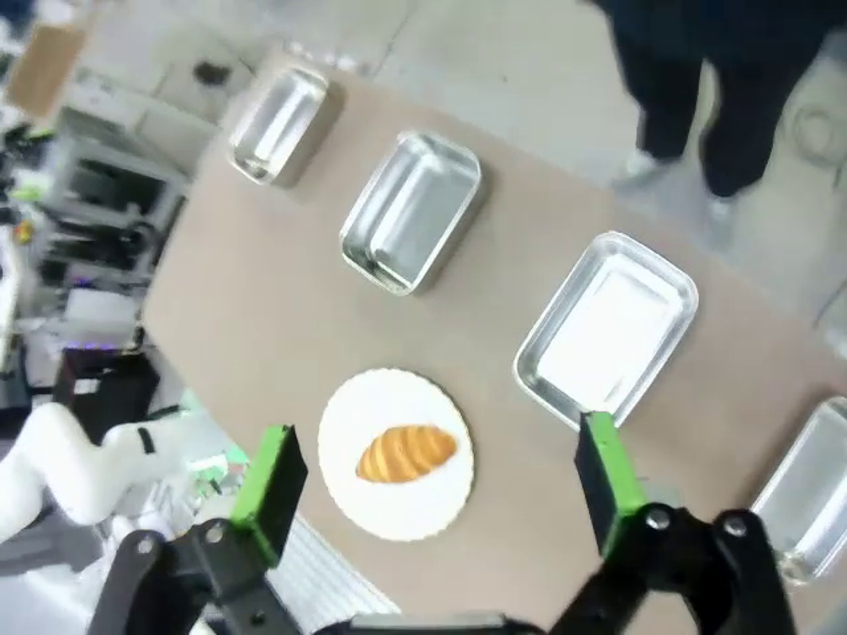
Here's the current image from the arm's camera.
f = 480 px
the croissant located at (408, 454) distance from lens = 51.0 cm.
the croissant located at (408, 454) width (real) = 6.4 cm.
